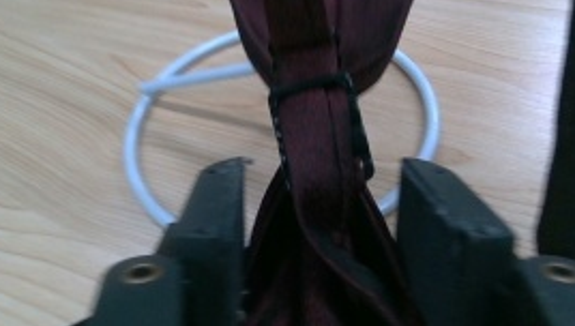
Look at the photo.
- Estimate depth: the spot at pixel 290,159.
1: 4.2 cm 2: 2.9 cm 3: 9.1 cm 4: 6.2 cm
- 3
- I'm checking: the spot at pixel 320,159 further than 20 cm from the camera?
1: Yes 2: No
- 2
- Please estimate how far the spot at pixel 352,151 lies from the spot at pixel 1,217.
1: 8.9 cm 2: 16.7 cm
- 2
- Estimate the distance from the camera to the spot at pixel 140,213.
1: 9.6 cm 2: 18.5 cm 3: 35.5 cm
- 2
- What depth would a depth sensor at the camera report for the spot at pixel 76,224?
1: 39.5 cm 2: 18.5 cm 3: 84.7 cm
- 2
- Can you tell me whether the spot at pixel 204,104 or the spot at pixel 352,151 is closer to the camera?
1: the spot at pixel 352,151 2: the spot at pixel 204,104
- 1
